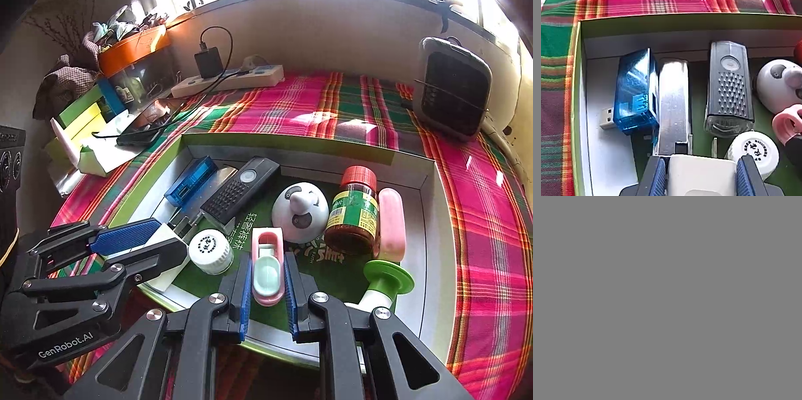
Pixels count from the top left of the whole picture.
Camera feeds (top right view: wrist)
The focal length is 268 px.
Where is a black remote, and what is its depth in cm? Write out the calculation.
Position in the image: (729, 85)
Opposite edges: (708, 88), (751, 91)
Size in the image = √((751 − 708)² + (91 − 88)²) = 43 px
True size ≈ 2.7 cm
Distance = focal length × true size ÷ size in the image = 268 × 2.7 ÷ 43 = 16.8 cm
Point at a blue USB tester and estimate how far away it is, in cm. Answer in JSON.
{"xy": [637, 90], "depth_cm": 14.7}
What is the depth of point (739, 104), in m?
0.151
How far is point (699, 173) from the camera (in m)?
0.114
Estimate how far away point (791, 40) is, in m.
0.222
